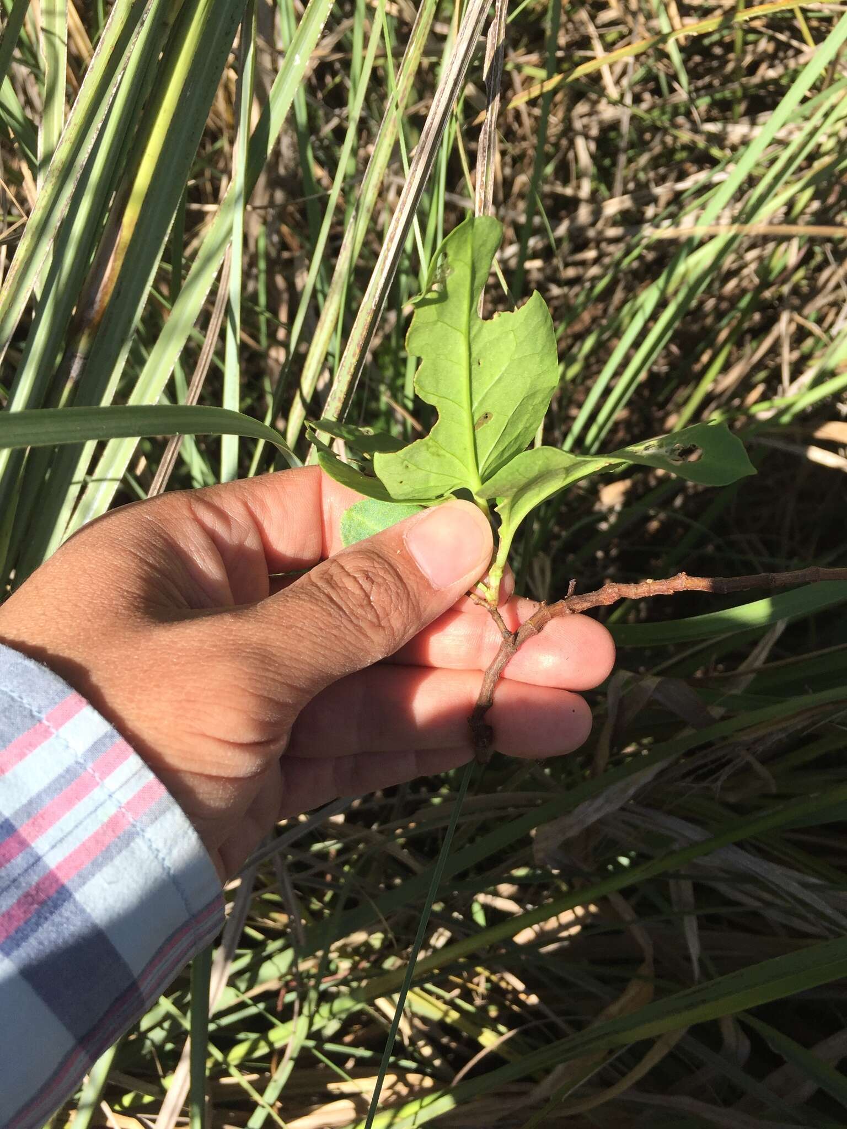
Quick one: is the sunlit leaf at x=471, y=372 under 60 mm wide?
Yes.
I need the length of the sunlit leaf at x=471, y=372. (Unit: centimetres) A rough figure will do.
Around 6 cm.
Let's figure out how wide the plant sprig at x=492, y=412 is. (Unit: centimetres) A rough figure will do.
Around 10 cm.
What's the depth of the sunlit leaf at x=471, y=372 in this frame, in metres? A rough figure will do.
Around 0.25 m.
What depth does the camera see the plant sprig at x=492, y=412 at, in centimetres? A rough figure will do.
Around 25 cm.
